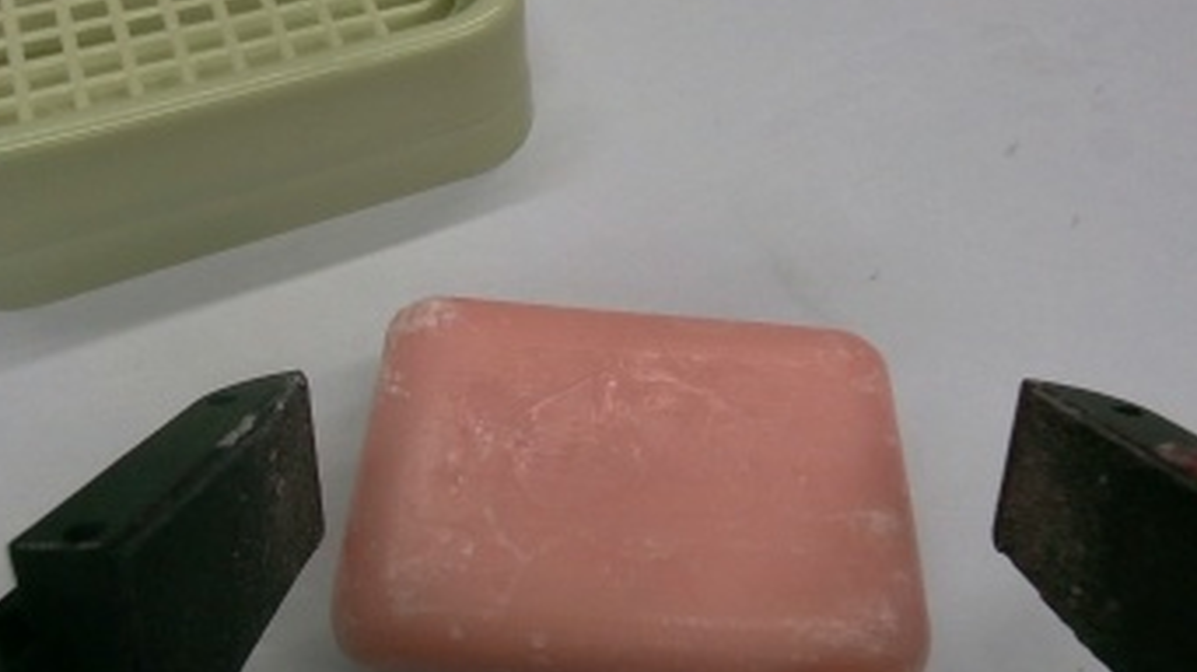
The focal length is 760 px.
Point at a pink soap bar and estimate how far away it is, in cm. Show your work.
Position in the image: (628, 512)
Endpoints: (357, 481), (912, 521)
Apparent span = √((912 - 357)² + (521 - 481)²) = 556 px
Physical span ≈ 7.3 cm
Distance from the camera = focal length × physical span / apparent span = 760 × 7.3 / 556 = 10.0 cm
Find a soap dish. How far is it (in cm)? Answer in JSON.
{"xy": [124, 106], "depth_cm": 12.2}
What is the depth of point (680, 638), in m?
0.09
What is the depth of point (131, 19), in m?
0.16
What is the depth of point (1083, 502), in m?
0.08
